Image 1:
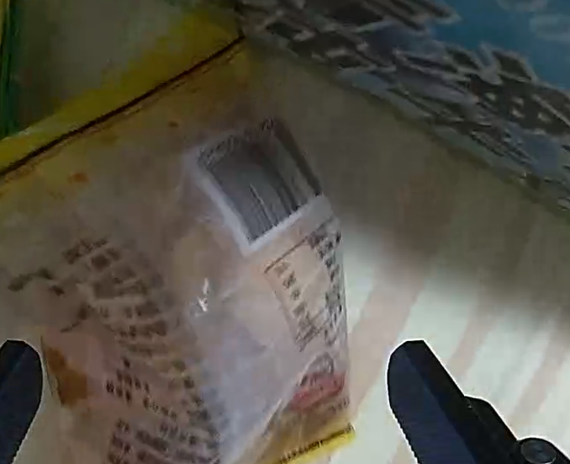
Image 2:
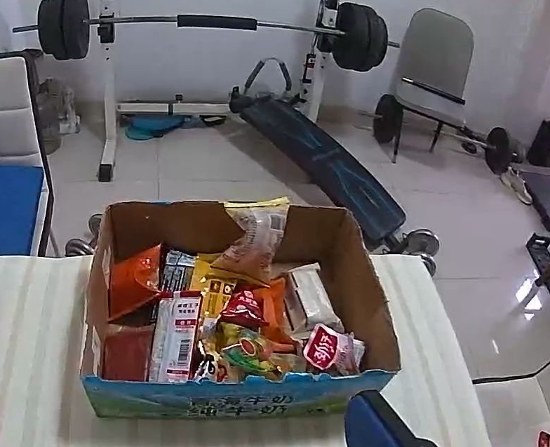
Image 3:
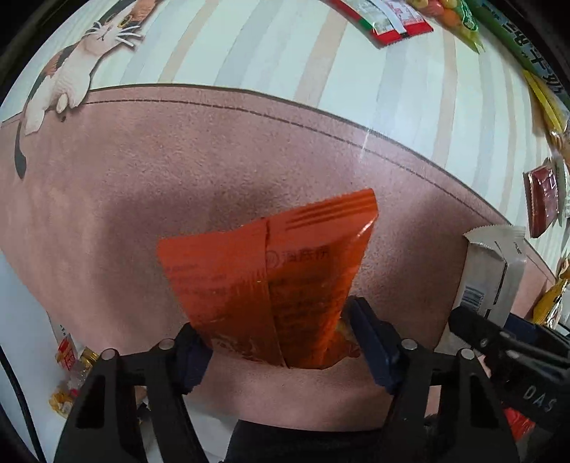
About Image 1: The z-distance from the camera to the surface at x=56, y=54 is 10.9 centimetres.
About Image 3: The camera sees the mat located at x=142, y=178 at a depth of 10.1 centimetres.
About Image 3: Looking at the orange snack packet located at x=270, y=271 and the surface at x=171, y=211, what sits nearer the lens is the orange snack packet located at x=270, y=271.
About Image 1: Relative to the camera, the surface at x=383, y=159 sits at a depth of 13.9 centimetres.
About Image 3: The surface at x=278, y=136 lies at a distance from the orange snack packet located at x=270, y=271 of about 6.5 centimetres.
